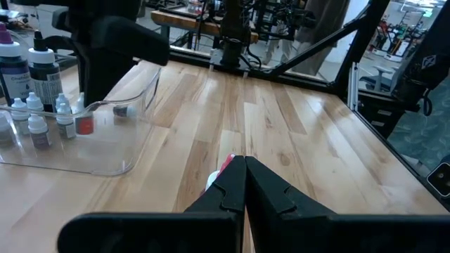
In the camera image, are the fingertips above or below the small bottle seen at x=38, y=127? below
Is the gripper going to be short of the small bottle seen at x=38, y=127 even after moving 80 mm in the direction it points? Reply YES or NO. YES
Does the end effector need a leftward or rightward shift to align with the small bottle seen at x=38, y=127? left
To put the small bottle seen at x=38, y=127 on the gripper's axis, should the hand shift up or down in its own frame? down
